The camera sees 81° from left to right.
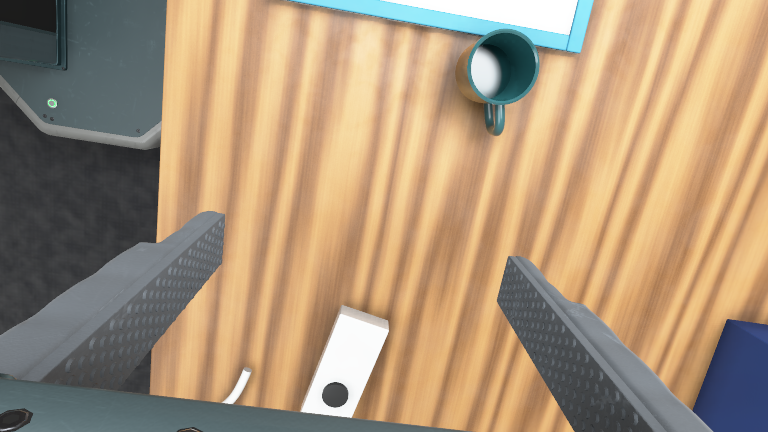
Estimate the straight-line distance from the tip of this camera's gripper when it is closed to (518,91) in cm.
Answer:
36.3

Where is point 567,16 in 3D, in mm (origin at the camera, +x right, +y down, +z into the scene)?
(217, -235, 532)

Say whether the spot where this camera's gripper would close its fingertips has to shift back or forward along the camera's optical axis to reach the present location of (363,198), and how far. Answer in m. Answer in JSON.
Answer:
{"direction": "forward", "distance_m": 0.379}

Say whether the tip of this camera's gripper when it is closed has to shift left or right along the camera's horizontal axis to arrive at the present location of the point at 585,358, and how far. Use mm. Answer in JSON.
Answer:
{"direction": "right", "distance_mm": 67}

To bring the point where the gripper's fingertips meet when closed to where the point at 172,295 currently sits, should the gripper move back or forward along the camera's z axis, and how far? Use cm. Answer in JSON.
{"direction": "back", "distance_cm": 6.0}

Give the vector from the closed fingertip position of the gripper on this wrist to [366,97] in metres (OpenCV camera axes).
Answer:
(-0.013, -0.166, 0.348)

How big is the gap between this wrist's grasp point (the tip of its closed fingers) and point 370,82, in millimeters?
390

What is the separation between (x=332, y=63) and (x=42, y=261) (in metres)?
1.282

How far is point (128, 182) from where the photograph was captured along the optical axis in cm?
129.0

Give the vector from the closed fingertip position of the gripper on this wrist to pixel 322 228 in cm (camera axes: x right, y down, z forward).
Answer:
(-7.3, -0.3, 38.7)

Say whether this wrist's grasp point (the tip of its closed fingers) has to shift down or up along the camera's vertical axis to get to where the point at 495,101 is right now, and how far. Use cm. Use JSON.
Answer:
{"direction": "up", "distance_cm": 14.1}

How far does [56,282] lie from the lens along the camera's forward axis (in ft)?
4.452

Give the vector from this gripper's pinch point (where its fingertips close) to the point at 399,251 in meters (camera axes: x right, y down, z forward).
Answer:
(0.029, 0.028, 0.398)

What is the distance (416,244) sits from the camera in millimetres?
604

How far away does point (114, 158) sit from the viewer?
127.2cm

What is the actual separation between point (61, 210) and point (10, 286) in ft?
0.991

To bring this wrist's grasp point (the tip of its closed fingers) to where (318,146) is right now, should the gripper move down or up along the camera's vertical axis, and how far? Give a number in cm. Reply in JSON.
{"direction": "up", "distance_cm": 10.7}

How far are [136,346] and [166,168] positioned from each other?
1.633 ft

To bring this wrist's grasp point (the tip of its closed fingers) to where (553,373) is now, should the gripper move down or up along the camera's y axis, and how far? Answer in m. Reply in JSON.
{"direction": "down", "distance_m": 0.033}

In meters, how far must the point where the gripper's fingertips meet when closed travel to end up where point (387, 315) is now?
0.438
